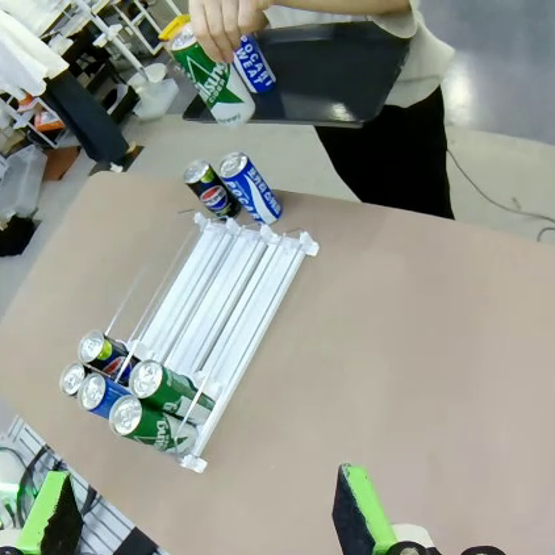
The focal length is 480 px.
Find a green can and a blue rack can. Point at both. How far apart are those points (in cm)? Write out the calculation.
Green can: pixel (150, 426), depth ≈ 58.6 cm
Blue rack can: pixel (100, 391), depth ≈ 62.0 cm
Offset in the image plane ≈ 8.2 cm
Depth offset = 62.0 - 58.6 = 3.4 cm
Straight-line distance = sqrt(offset in the image plane^2 + depth offset^2) = sqrt(8.2^2 + 3.4^2) = 8.9 cm
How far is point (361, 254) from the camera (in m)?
0.67
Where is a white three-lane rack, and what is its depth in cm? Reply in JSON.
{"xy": [205, 321], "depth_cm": 75.7}
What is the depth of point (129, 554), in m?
0.81
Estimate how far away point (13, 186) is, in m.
2.98
